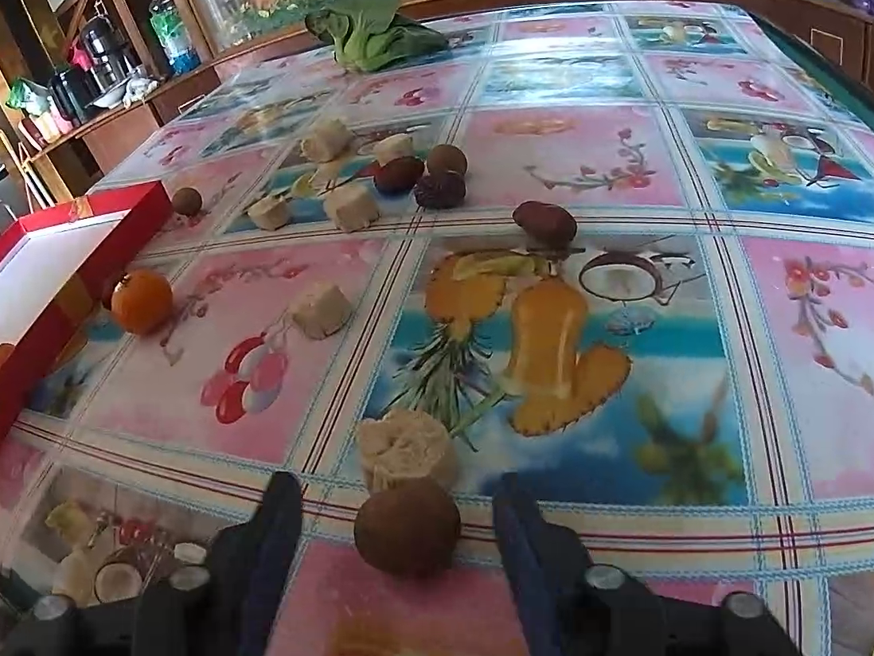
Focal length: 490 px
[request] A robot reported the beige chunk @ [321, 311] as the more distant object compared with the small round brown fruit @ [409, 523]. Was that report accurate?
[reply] Yes.
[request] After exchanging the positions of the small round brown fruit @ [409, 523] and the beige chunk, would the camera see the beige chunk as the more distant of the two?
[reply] No.
